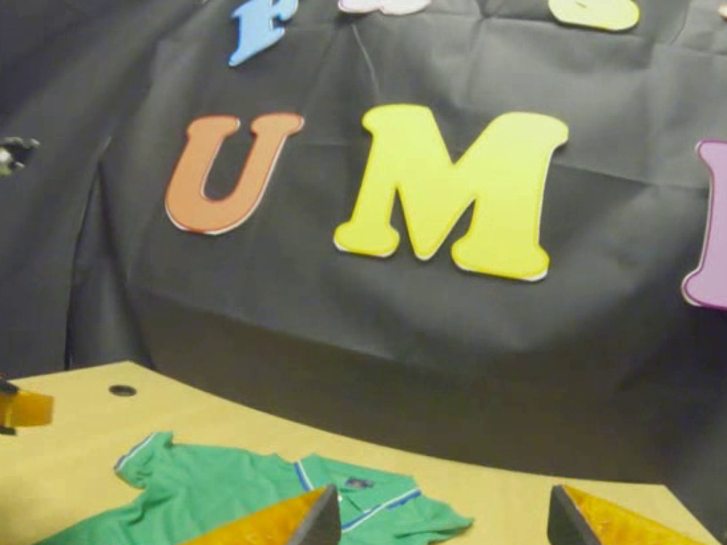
Quick one: depth of the point at 614,347?
52.7 cm
Distance between the point at 552,160 and the point at 263,314 please
56.3 cm
Distance from camera to the point at 552,160: does it exceed 30 cm? (Y/N)
Y
Could you estimate how far the point at 577,120 is from the camera?
61.0 cm
Work out how far the point at 444,85 is from the camera's viewpoint.
71.3 cm
the depth at the point at 254,241?
77.3 cm
Give an estimate of the distance between the point at 444,85 and the point at 614,347.
59.3 cm
Depth estimate for the point at 263,314, please.
73.2 cm
